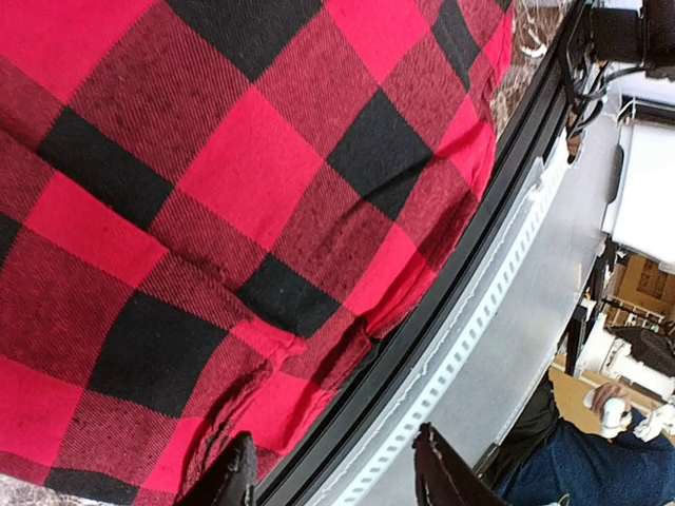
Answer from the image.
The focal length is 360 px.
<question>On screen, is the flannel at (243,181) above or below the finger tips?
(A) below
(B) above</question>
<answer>(B) above</answer>
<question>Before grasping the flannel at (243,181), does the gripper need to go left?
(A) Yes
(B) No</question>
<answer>(A) Yes</answer>
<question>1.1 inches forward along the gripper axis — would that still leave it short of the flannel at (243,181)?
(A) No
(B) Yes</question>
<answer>(B) Yes</answer>
